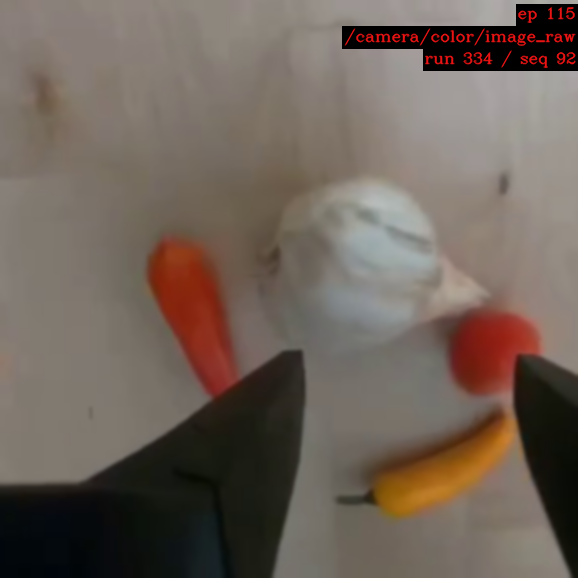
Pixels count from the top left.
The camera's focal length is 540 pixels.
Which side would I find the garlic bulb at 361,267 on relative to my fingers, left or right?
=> left
